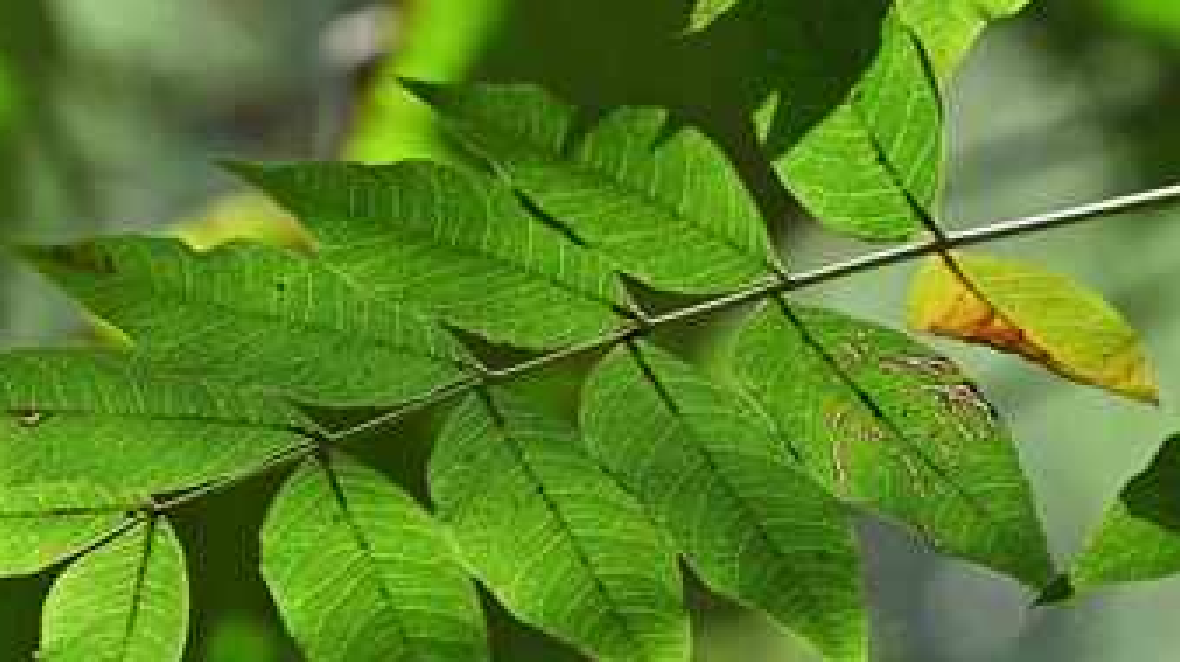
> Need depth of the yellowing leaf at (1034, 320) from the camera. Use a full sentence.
The distance from the camera to the yellowing leaf at (1034, 320) is 19.1 inches.
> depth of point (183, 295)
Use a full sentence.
Relative to the camera, point (183, 295) sits at a depth of 18.8 inches.
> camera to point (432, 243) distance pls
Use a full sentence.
Judging by eye, point (432, 243) is 18.8 inches from the camera.
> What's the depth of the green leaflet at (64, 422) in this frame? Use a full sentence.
The green leaflet at (64, 422) appears at a camera distance of 18.8 inches.
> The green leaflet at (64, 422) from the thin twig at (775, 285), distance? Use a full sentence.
Measured point to point, the green leaflet at (64, 422) and the thin twig at (775, 285) are 4.1 inches apart.
